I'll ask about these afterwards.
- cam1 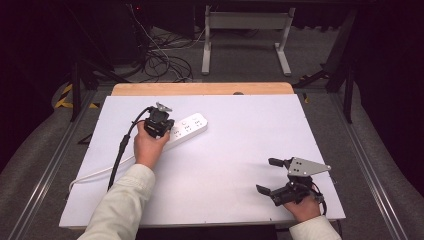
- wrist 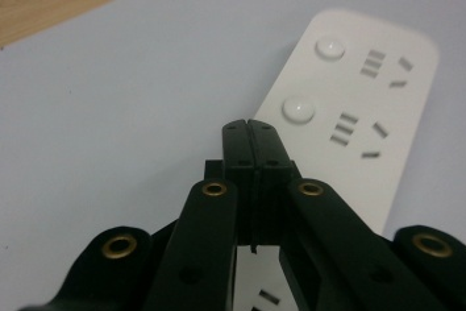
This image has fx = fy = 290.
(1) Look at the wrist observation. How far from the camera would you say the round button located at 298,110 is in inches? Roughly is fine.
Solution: 5 inches
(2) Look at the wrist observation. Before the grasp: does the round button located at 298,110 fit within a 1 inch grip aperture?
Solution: yes
